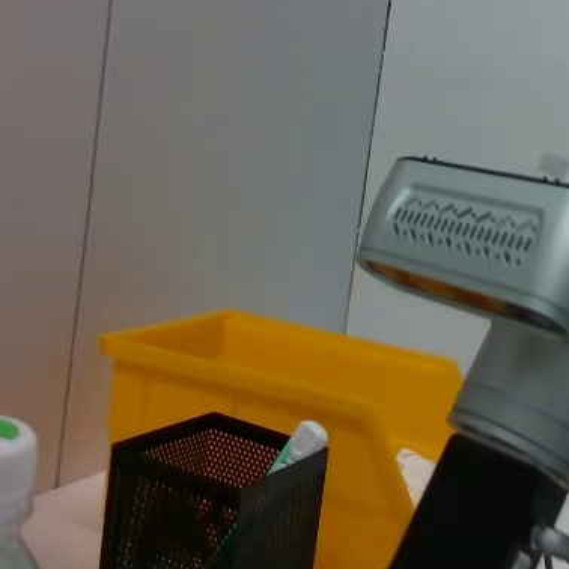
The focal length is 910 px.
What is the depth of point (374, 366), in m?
0.629
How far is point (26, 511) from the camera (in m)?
0.217
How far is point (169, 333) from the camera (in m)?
0.603
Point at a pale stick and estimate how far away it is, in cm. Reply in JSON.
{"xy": [298, 441], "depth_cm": 43.4}
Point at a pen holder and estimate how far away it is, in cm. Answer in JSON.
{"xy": [185, 509], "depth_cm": 39.0}
